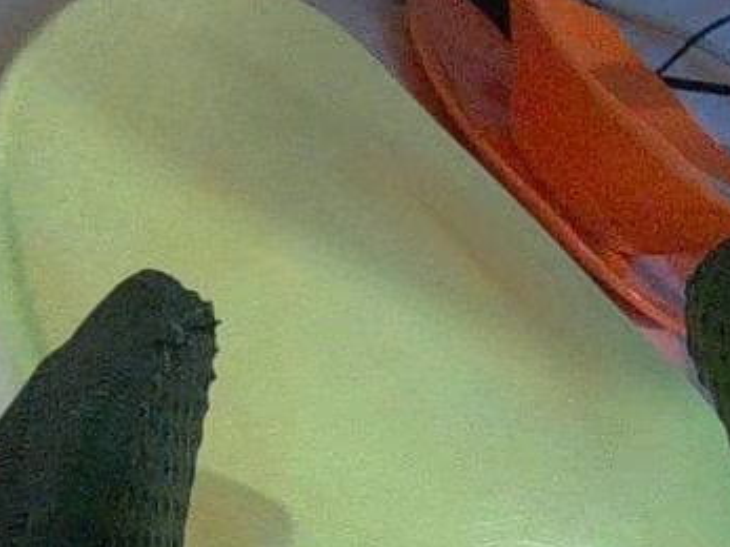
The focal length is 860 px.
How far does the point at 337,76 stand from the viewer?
28.1 cm

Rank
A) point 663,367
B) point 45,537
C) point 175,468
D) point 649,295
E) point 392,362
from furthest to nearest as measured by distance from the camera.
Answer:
point 649,295, point 663,367, point 392,362, point 175,468, point 45,537

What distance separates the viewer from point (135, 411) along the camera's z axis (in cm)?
7.5

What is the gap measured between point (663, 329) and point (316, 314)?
0.21 metres

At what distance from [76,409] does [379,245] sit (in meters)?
0.18

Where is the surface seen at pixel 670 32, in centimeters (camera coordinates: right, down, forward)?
(19.6, -15.4, 53.8)

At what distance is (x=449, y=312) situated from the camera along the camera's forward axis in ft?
0.81

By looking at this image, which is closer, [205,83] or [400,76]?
[205,83]

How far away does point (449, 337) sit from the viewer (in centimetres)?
24.0

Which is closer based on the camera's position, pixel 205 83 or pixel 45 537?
pixel 45 537

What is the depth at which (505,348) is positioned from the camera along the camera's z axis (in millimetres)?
258

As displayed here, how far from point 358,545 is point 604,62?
0.36 metres

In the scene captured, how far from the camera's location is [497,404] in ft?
0.77

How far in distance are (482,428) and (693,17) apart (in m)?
0.41

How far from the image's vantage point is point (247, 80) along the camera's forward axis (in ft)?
0.79

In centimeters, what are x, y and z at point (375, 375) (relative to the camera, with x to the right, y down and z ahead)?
(0.3, 2.5, 20.5)

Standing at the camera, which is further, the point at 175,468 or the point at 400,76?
the point at 400,76

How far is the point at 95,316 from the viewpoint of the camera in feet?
0.29

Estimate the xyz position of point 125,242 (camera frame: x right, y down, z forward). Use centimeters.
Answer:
(-4.7, -0.6, 16.9)

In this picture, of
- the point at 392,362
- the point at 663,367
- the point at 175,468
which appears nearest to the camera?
the point at 175,468

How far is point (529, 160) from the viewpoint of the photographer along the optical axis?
367mm

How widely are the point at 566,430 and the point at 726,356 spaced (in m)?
0.16

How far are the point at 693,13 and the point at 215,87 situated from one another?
0.41 m
